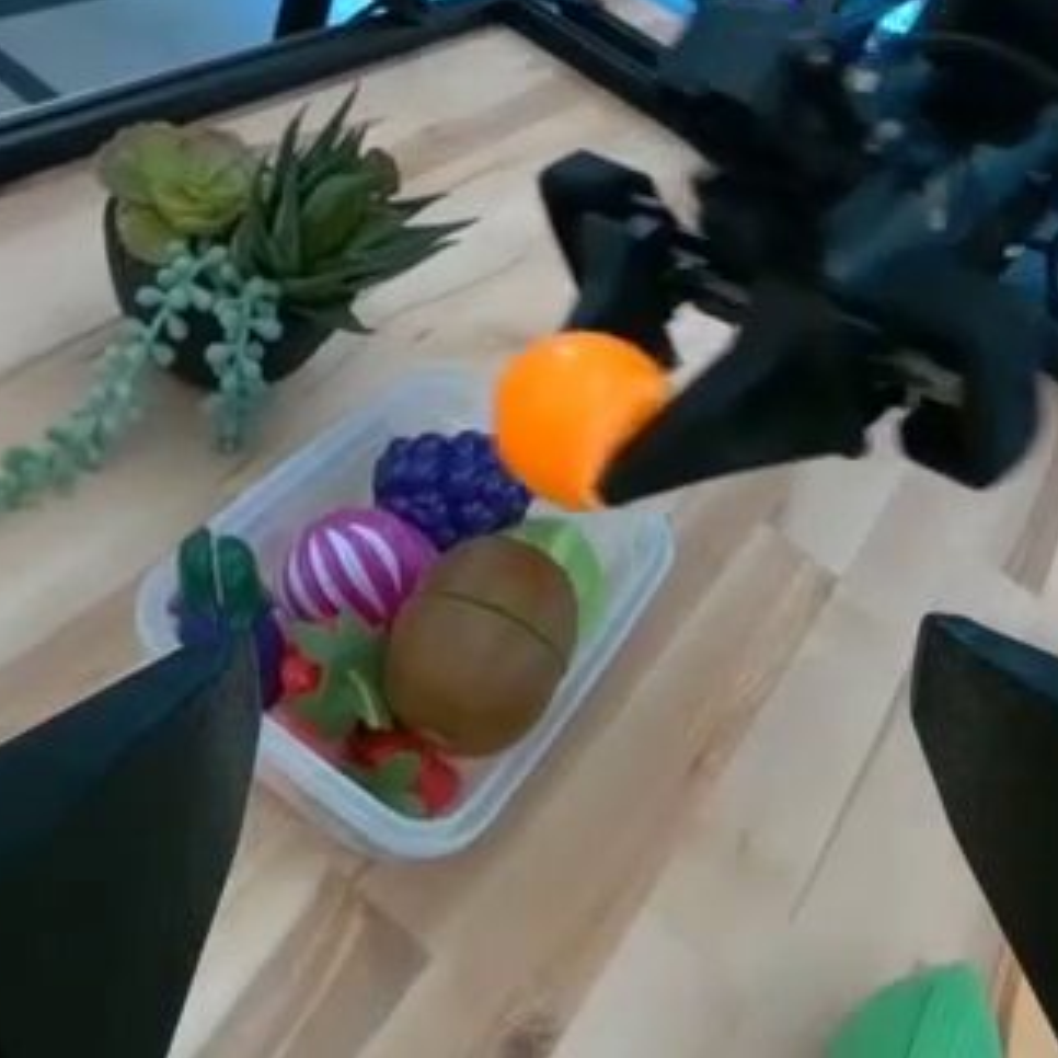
Camera's view: is rightward or leftward the way to push the orange toy fruit at 586,389 so it ends up touching the leafy green plant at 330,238? leftward
For a person standing where the camera is and facing the same way, which hand, right or left, is nearer to the leafy green plant? left
Suppose something hits the red strawberry at 402,770 on the side next to the orange toy fruit at 586,389. Does the red strawberry at 402,770 move left or right in the image? left
